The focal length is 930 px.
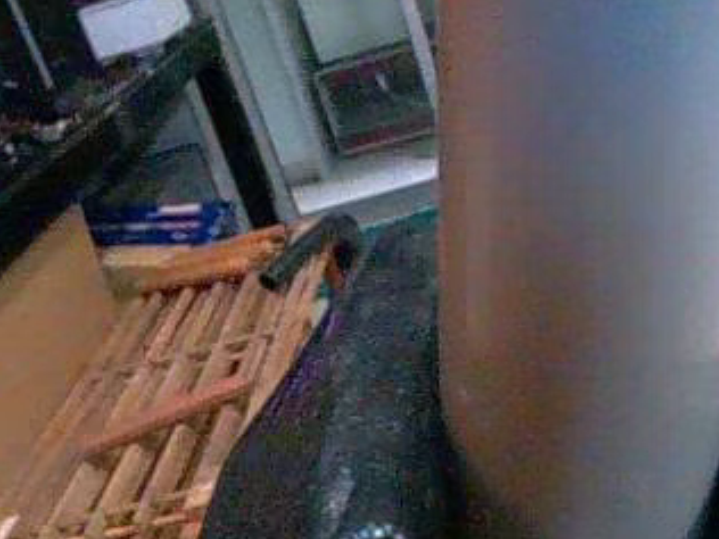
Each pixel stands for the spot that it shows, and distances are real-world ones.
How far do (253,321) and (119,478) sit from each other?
23.8 centimetres

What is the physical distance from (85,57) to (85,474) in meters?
0.613

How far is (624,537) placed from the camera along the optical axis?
0.062 metres

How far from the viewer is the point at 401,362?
0.065 metres

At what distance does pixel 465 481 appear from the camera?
0.064m

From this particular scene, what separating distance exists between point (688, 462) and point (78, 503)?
0.847 m

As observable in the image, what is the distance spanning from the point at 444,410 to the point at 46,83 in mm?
1168

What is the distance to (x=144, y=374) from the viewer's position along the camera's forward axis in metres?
1.011

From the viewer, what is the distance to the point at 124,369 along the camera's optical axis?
1.033 metres

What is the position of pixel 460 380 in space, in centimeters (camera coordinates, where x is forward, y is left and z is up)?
(6.2, -0.7, -0.7)

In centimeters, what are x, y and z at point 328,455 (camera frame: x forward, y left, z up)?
(6.1, 0.2, -1.2)

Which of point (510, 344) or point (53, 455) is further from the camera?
point (53, 455)

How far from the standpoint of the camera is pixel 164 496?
80.8 centimetres

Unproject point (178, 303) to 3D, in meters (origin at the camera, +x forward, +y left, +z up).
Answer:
(1.133, 0.211, -0.038)

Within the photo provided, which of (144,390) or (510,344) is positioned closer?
(510,344)

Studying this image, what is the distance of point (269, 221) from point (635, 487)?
1817 mm

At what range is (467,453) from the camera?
0.063 meters

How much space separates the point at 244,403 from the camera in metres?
0.903

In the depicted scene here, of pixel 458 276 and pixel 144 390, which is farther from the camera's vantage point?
pixel 144 390

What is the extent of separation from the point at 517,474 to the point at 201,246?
1147mm

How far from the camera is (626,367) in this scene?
0.187ft
